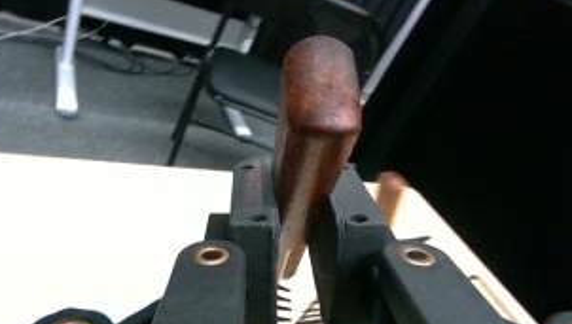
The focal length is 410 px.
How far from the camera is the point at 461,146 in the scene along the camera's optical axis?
1.41 meters

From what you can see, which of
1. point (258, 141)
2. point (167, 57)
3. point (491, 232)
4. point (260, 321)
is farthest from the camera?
point (167, 57)

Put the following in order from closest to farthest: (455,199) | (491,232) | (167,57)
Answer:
1. (491,232)
2. (455,199)
3. (167,57)

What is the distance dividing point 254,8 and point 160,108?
791 millimetres

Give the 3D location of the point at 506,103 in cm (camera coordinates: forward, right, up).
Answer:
(130.1, 66.1, 17.6)

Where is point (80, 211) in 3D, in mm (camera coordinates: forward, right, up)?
(371, -194, -46)

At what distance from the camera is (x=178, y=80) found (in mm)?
1943

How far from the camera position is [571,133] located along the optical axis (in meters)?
1.13

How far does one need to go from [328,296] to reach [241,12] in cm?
189.9

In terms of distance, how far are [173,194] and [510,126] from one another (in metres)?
1.15

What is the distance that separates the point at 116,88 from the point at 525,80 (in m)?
1.45

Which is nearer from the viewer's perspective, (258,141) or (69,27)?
(69,27)

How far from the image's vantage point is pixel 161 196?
1.428 feet

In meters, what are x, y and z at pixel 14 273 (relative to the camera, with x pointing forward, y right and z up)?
(0.295, -0.209, -0.086)

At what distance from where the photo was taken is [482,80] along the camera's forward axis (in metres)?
1.38

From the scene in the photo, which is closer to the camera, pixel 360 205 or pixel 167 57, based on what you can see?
pixel 360 205

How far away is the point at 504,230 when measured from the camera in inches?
48.52

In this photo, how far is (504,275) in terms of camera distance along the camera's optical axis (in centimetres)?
120.9

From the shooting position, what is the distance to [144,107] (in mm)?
1634

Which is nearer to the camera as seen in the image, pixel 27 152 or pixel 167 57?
pixel 27 152

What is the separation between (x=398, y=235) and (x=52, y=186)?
44.1 cm

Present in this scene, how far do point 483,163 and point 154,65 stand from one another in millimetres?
1478

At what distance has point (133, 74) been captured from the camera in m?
1.80
